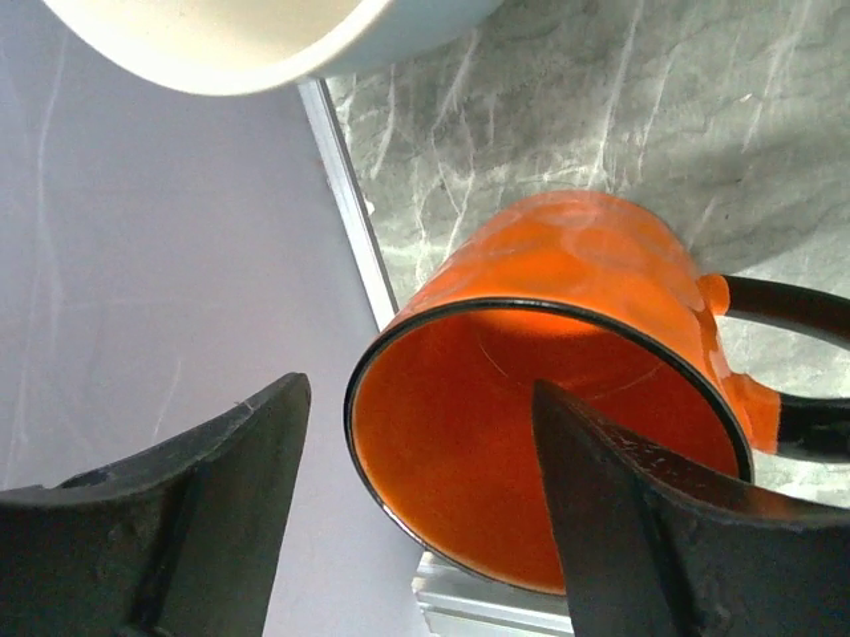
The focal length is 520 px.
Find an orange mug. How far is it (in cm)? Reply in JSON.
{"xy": [577, 292], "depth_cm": 9.8}
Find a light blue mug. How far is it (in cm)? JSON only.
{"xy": [205, 47], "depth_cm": 7.9}
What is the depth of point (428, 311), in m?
0.106
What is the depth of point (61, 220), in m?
0.135
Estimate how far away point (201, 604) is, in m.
0.101
